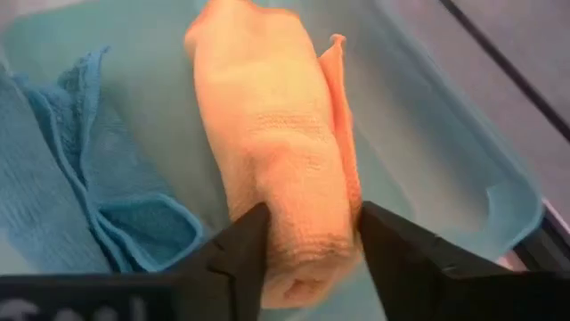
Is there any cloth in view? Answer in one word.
Yes
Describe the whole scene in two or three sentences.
A rolled or folded orange cloth lies in a pale blue-green plastic tray, with a blue cloth to its left. Dark gripper fingers reach in from the bottom edge on either side of the orange cloth. A greyish surface shows beyond the tray at the upper right.
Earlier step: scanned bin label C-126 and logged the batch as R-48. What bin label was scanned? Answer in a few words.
Bin label C-126
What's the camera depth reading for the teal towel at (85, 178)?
Somewhere near 0.129 m.
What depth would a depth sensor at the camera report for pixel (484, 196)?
Close to 0.176 m.
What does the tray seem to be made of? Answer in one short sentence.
It seems to be made of translucent plastic.
